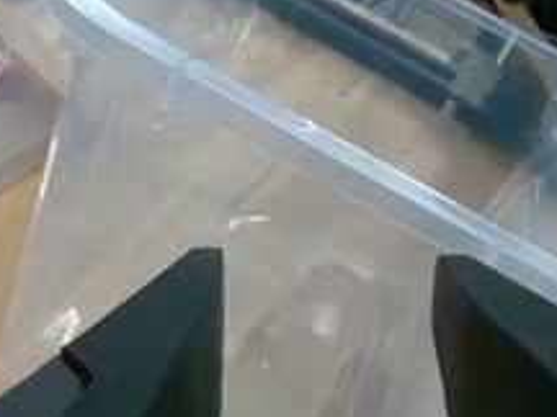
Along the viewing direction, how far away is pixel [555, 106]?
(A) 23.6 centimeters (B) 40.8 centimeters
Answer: (B) 40.8 centimeters
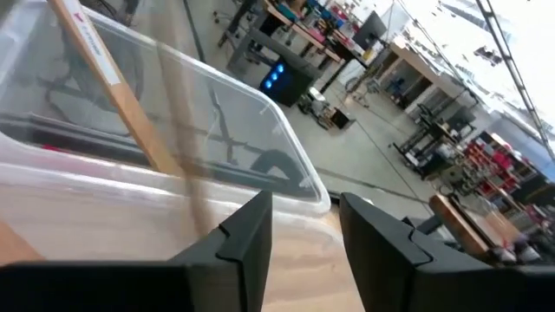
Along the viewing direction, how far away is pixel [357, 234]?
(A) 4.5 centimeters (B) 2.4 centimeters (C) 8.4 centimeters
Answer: (C) 8.4 centimeters
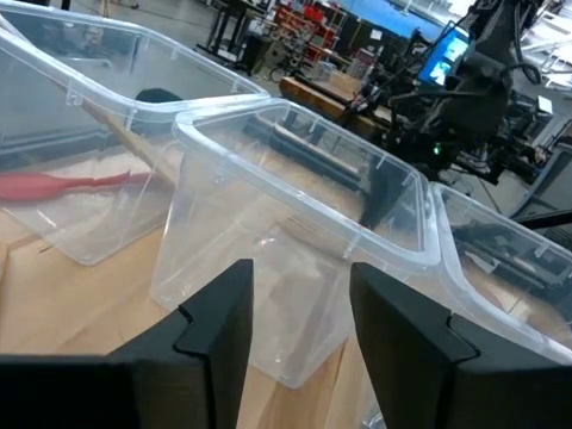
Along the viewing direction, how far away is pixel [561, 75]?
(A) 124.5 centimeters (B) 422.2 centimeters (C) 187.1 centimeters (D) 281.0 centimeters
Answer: (B) 422.2 centimeters
